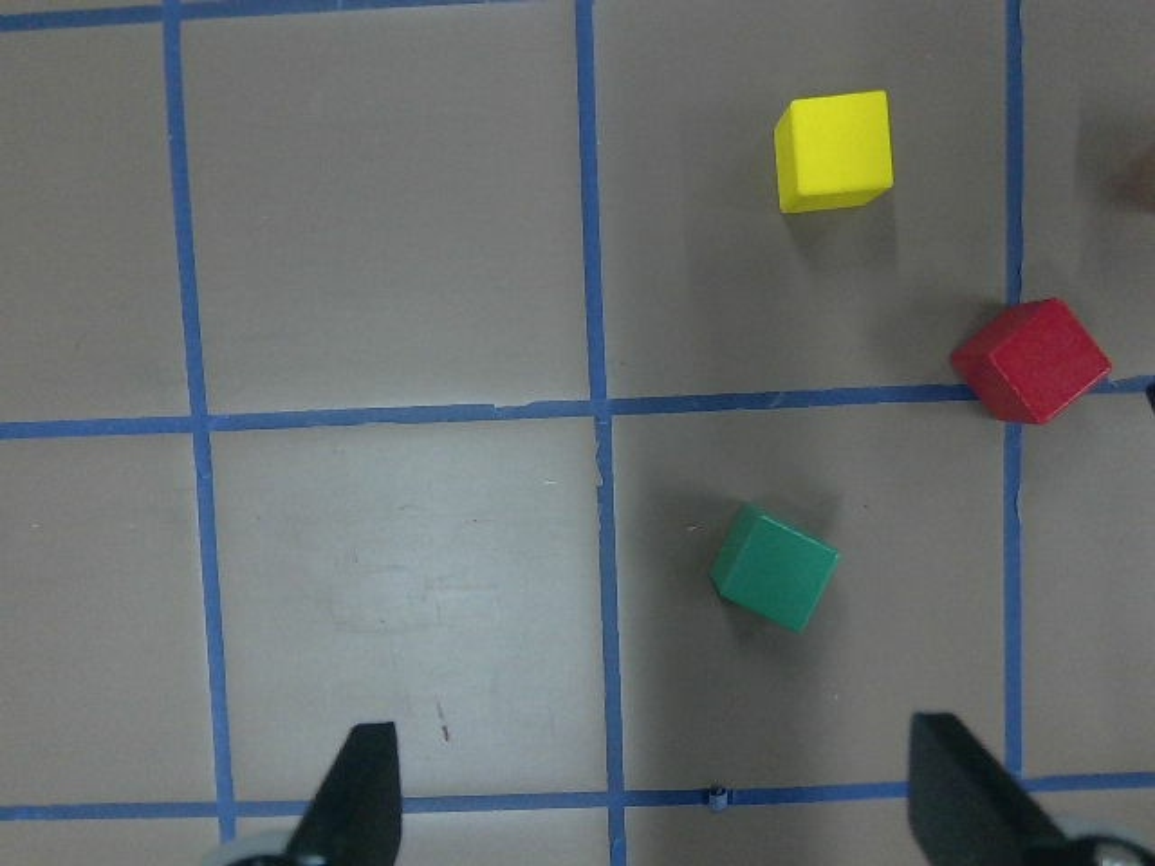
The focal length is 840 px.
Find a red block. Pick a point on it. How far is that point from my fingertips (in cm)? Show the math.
Where the fingertips would meet: pixel (647, 736), depth ~ 16.0 cm
Red block: pixel (1033, 359), depth ~ 43.7 cm
Forward = object depth - fingertip depth = 43.7 - 16.0 = 27.7 cm
Right of the fingertips ~ 22.3 cm
Down from the fingertips ~ -9.7 cm
Straight-line distance = sqrt(forward**2 + right**2 + down**2) = sqrt(27.7**2 + 22.3**2 + (-9.7)**2) = 36.9 cm
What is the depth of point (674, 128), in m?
0.48
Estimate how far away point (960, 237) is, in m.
0.48
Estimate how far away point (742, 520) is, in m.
0.48
